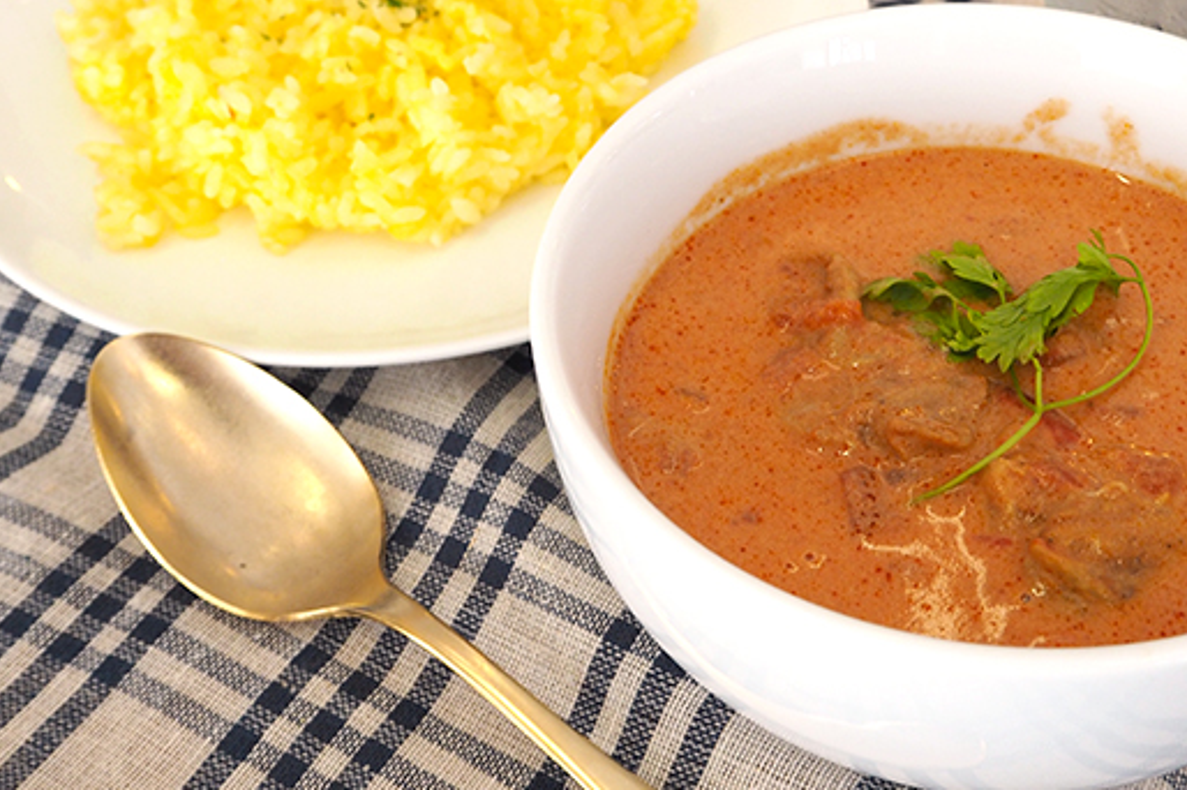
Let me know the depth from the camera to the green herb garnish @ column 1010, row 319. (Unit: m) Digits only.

0.314

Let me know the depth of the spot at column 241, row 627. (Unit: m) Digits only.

0.336

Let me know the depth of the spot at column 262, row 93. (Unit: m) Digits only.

0.406

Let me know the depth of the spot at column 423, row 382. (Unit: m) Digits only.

0.376

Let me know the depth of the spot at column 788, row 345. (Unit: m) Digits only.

0.321

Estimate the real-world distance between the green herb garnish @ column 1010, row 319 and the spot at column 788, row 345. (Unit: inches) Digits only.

1.4

